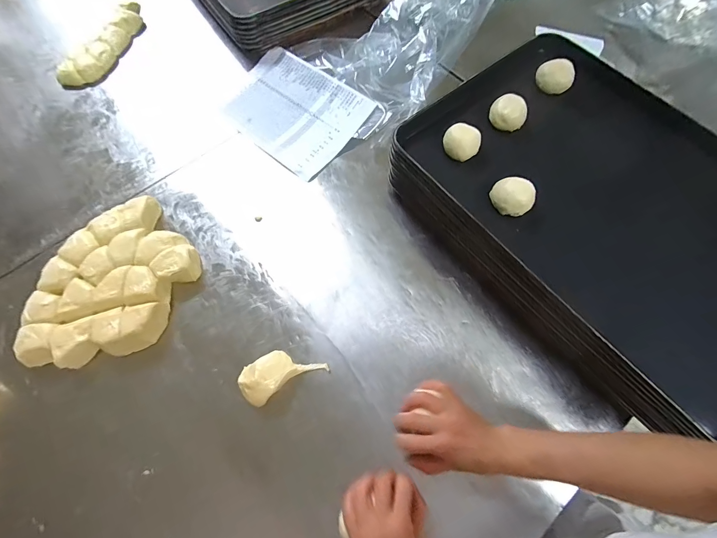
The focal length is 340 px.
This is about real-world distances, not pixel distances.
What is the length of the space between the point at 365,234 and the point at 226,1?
2.150ft

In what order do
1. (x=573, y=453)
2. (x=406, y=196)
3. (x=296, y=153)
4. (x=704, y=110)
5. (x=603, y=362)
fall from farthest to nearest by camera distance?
(x=704, y=110) → (x=296, y=153) → (x=406, y=196) → (x=603, y=362) → (x=573, y=453)

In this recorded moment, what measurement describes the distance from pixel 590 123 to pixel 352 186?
43.5 cm

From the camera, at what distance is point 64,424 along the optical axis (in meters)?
0.468

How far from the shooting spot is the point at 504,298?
0.523 metres

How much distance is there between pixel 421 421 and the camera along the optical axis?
16.96 inches

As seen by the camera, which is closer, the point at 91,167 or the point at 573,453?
the point at 573,453

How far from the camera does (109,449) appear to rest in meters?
0.454

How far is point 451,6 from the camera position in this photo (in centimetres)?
73.0

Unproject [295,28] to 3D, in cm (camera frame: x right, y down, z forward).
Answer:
(-13.7, -52.4, 73.3)

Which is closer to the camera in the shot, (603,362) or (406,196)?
(603,362)

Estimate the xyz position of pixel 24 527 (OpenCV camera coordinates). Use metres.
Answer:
(-0.426, 0.330, 0.429)

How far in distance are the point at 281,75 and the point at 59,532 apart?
81.6 cm

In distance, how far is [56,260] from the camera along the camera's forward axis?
0.525 meters

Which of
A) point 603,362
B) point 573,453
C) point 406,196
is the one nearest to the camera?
point 573,453

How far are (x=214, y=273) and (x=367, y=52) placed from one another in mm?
548

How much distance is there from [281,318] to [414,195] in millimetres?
292

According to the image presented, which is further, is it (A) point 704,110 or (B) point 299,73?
(A) point 704,110

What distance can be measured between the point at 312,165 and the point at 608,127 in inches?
20.80

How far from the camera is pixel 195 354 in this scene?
506 mm

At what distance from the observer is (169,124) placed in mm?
668

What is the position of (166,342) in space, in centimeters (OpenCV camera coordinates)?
(-29.1, 11.2, 51.0)

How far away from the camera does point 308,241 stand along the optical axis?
1.891ft
